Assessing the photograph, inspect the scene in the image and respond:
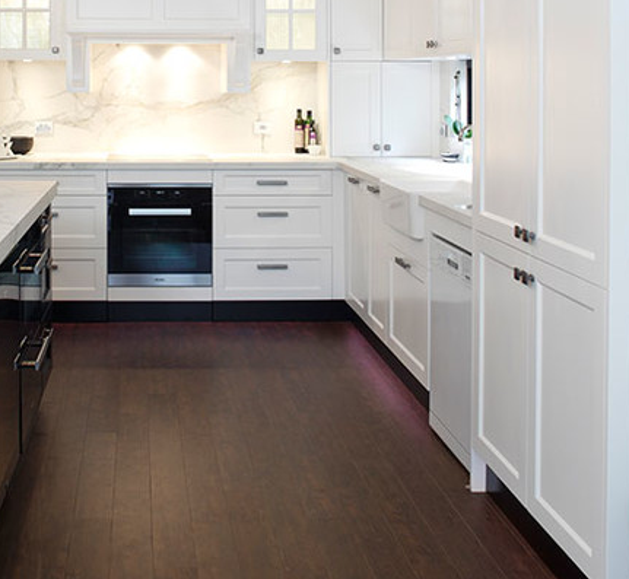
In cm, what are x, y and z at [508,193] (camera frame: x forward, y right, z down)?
(303, 55, -28)

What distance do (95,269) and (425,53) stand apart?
2131 mm

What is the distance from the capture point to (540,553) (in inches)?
118

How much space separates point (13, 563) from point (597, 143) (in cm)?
185

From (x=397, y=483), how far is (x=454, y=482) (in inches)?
7.6

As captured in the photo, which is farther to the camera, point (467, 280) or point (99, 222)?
point (99, 222)

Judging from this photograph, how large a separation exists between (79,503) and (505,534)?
4.20 feet

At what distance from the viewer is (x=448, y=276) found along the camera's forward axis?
3.74 meters

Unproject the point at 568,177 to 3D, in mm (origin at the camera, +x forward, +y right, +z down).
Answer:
(2612, 616, -283)

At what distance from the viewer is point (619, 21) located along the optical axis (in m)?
2.33

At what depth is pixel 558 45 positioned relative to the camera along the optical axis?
8.64 ft

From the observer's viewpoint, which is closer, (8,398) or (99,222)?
(8,398)

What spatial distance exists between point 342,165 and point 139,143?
1307 mm

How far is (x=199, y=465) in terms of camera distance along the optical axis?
3.58m

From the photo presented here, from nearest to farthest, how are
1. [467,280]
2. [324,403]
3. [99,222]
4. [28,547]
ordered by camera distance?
[28,547], [467,280], [324,403], [99,222]

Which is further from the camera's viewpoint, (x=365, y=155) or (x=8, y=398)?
(x=365, y=155)

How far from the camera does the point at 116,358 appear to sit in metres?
4.95

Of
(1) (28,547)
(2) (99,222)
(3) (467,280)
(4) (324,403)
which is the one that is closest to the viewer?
(1) (28,547)

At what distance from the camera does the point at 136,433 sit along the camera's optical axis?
3.86 meters

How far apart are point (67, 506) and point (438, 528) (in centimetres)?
112

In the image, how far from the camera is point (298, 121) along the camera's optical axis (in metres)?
6.13

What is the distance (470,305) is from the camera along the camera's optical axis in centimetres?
345

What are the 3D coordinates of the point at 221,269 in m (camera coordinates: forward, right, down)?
(5.75, -0.53, -0.12)
